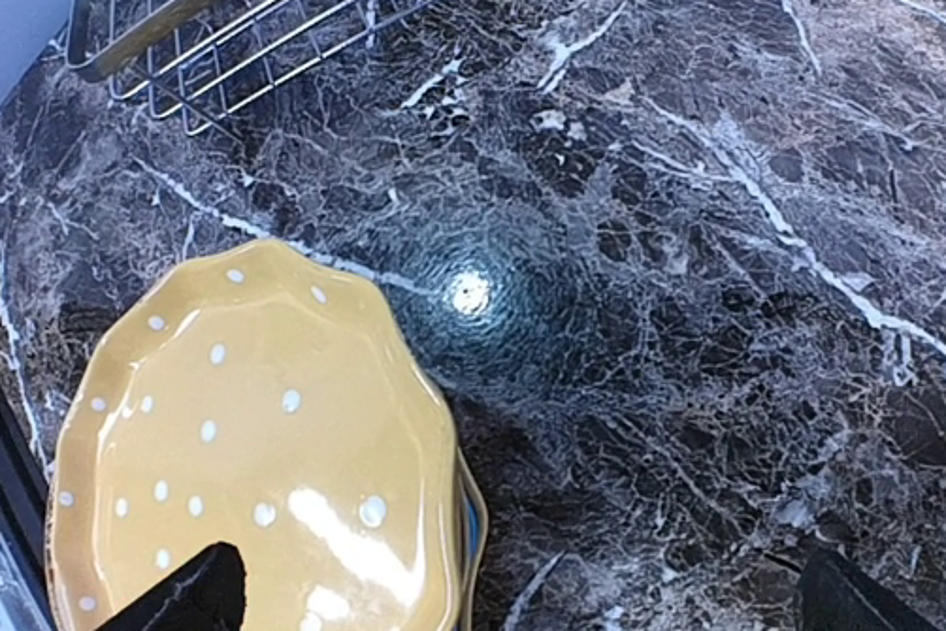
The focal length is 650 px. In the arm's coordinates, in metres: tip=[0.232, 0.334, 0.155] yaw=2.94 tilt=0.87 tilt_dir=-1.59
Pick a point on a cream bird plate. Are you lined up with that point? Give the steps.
Cream bird plate: at (255, 411)
Spot straight below the gripper: (604, 555)
Offset right in the image ~ -0.115 m
Offset up in the image ~ 0.047 m
Image right, in the arm's axes = (cos(yaw), sin(yaw)) = (cos(2.94), sin(2.94)) = (-0.980, 0.200)
Image up, in the arm's axes = (-sin(yaw), cos(yaw)) = (-0.200, -0.980)
Move = offset right * image right + offset up * image up = -0.115 * (-0.980, 0.200) + 0.047 * (-0.200, -0.980) = (0.103, -0.069) m
New position = tip + move = (0.232, 0.334) + (0.103, -0.069) = (0.335, 0.265) m
Distance to move = sqrt(0.103**2 + (-0.069)**2) = 0.124 m
Lined up (within 0.02 m)? 0.124 >= 0.02, so no
